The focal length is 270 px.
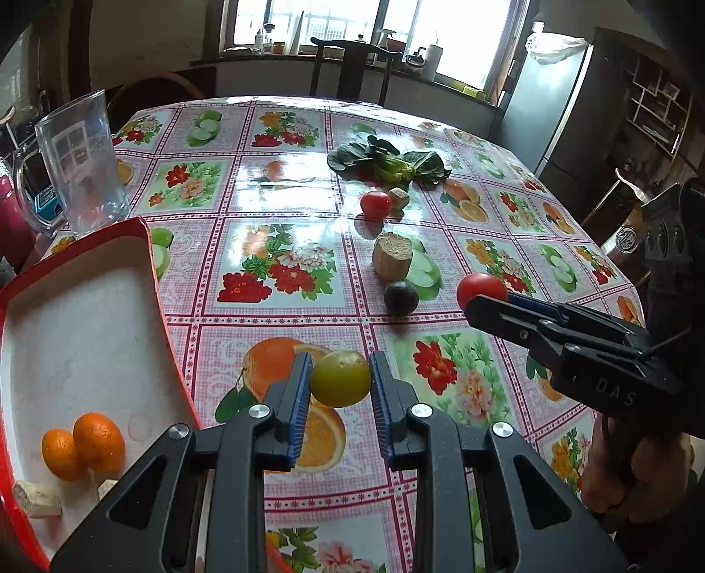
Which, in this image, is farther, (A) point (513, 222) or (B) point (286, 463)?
(A) point (513, 222)

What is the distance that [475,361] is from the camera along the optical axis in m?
0.19

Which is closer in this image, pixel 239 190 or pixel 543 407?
pixel 543 407

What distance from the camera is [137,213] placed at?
23.4cm

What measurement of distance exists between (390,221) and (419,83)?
1.46 meters

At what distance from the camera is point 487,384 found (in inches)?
7.17

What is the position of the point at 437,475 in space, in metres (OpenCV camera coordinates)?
(0.024, 0.045, 0.052)

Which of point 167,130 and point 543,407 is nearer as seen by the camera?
point 543,407

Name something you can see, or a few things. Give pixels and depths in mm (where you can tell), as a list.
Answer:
- green fruit (340, 378): 107 mm
- red tray (95, 323)
- table (273, 207): 266 mm

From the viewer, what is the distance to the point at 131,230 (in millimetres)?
189

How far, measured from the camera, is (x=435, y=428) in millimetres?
70

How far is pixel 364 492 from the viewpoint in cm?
12.5

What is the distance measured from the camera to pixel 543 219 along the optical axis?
37.6cm

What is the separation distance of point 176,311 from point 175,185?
186mm

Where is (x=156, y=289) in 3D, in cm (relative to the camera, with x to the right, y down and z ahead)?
(-12.0, 0.0, 14.9)

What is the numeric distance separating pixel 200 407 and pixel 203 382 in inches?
0.65

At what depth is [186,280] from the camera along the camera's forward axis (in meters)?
0.19

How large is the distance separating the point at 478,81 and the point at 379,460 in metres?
2.06
